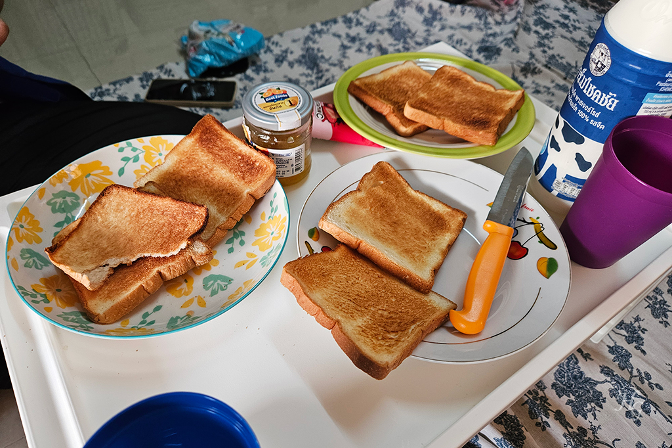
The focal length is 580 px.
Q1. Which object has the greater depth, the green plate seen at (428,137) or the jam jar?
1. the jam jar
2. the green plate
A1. 2

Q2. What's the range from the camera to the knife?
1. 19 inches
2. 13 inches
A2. 1

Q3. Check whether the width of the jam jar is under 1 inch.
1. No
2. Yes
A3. 1

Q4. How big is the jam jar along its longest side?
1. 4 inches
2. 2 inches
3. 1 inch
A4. 1

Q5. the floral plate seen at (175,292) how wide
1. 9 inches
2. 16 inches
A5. 1

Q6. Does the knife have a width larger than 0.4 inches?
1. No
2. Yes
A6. 2

